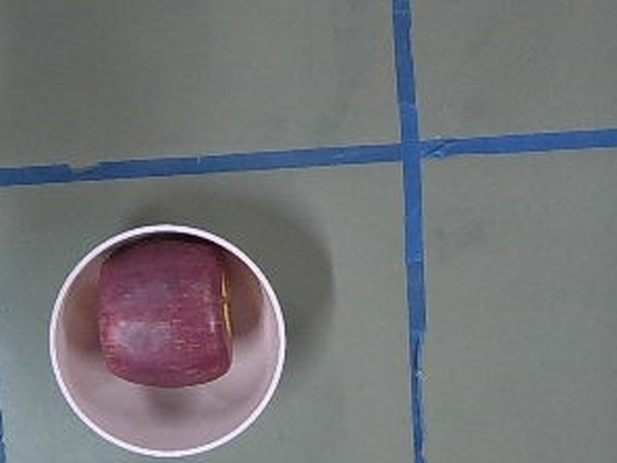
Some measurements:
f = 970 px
Question: Tell me how far into the scene the spot at pixel 345,300 sits, measured from the camera. [centimetres] Just the number.
Answer: 54.2

Question: Tell me the distance from the viewpoint to the spot at pixel 161,67. [centimetres] Just the number.
Answer: 52.4

Question: Distance from camera to the spot at pixel 17,165: does it exceed 24 cm? Reply YES or NO.
Answer: YES.

Question: How far away does the spot at pixel 431,349 sit from the point where this was shot? [centimetres] Just the number.
Answer: 54.5

Question: Depth estimate for the spot at pixel 439,106, please. [centimetres] Just the number.
Answer: 52.9

Question: How far back from the lens is the spot at pixel 302,368? [centimetres] Just the number.
Answer: 54.7

Question: is the camera less than 30 cm away from the spot at pixel 603,154
Reply YES or NO.
Answer: NO.

